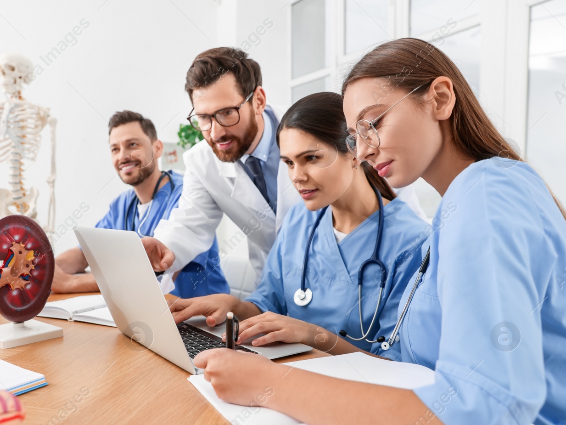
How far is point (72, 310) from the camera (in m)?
1.336
